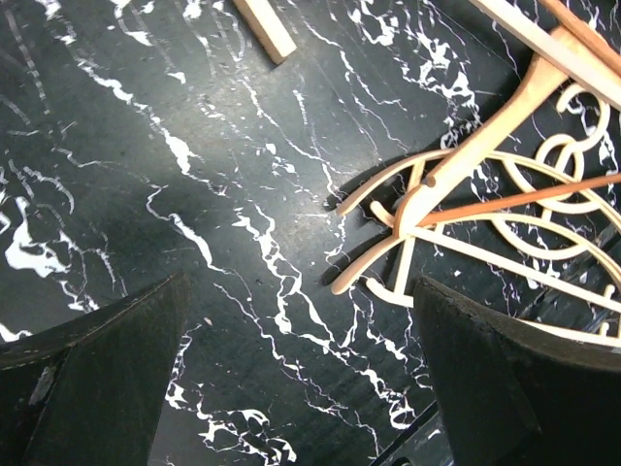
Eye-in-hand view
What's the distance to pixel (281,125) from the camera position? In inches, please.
Approximately 11.7 in.

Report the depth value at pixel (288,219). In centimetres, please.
Approximately 31.3 cm.

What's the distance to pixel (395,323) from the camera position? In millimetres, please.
Approximately 362 mm.

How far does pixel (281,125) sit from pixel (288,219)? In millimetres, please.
Approximately 75 mm.

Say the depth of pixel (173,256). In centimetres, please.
Approximately 29.2 cm.

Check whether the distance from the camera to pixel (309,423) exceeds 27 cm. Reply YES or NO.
YES.

